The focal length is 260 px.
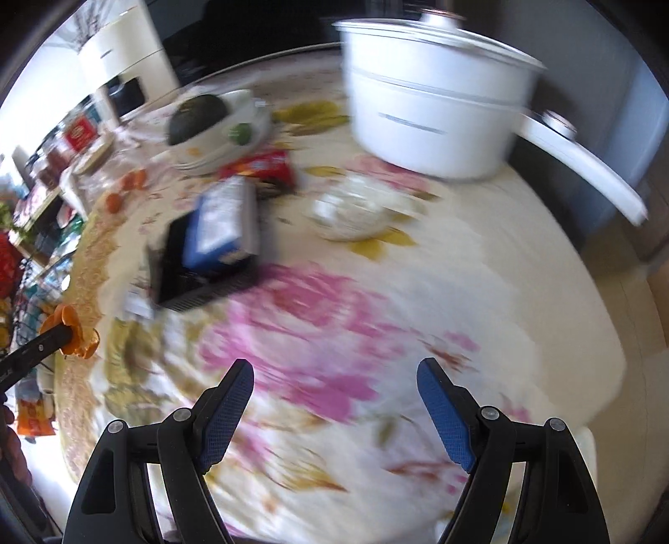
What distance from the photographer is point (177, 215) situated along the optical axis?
0.957 feet

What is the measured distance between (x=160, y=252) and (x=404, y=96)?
11.35 inches

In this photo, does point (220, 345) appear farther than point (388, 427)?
Yes

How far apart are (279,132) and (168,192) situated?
0.200 meters

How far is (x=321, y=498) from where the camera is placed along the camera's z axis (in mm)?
144

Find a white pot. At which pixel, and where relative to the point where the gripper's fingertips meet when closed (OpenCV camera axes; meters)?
[431, 109], offset (0.087, -0.207, 0.051)

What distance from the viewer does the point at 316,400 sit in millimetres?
179

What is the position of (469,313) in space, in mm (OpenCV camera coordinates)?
(112, 16, 195)

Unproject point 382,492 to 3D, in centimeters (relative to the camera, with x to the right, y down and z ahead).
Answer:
(3.3, 14.1, 14.2)

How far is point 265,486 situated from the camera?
0.152 metres

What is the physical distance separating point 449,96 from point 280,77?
0.320m

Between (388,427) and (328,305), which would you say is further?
(328,305)

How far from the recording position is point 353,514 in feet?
0.444

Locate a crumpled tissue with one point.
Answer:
(351, 211)

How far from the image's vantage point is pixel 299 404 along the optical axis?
0.179m

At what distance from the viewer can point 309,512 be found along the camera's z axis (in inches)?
5.46

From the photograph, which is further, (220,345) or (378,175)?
(378,175)

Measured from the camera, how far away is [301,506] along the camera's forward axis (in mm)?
141

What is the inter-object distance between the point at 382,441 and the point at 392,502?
50 mm
